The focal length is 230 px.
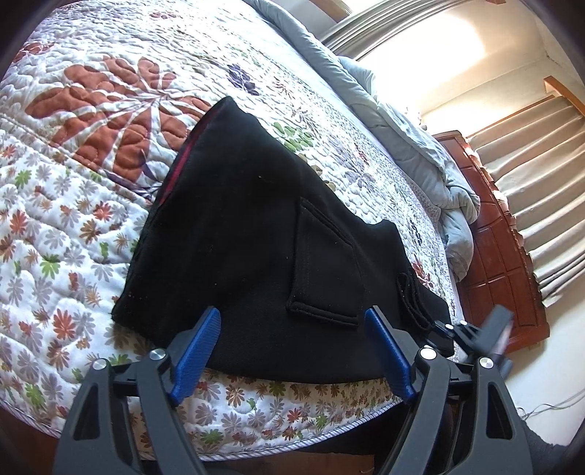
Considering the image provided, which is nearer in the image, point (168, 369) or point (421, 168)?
point (168, 369)

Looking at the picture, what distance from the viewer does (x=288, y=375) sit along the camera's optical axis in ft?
0.436

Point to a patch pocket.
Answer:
[325,263]

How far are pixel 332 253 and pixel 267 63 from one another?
0.531 m

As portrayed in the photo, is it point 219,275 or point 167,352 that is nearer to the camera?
point 167,352

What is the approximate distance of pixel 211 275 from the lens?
4.60 inches

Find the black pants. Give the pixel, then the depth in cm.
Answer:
(256, 234), 14.6 cm

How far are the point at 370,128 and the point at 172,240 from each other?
104.3 centimetres

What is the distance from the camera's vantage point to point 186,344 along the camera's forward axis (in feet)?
0.252

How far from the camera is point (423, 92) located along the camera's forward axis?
5.050ft

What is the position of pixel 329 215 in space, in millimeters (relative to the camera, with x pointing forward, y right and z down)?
(221, 38, -33)

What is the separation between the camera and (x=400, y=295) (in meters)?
0.312

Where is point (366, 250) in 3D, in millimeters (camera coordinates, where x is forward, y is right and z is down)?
(274, 95, 2)

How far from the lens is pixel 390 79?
1.457 meters

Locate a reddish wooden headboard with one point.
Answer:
(494, 234)

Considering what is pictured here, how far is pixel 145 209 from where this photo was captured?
11.3 centimetres

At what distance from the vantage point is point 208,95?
0.607 feet

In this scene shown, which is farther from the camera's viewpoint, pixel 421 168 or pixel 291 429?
pixel 421 168

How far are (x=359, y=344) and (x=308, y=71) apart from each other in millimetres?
963

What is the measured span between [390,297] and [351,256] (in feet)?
0.366

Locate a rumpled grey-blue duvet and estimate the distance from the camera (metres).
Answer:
(421, 146), 0.831 metres

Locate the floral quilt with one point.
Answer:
(73, 205)
